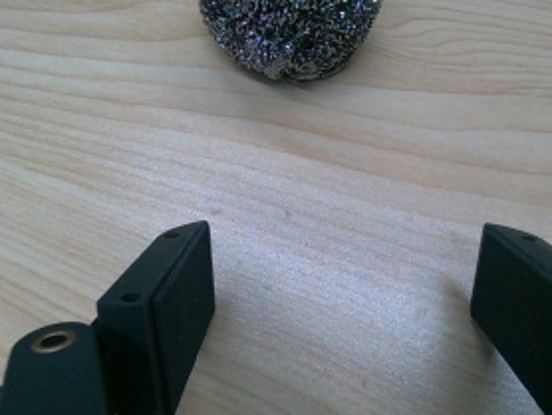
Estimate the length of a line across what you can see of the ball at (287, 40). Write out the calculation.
Real span ≈ 4.6 cm
Edge pixels: (215, 40), (362, 40)
Span in pixels = 362 - 215 = 147 px
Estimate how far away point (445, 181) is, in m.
0.124
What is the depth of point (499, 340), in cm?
8.4
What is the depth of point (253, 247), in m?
0.113
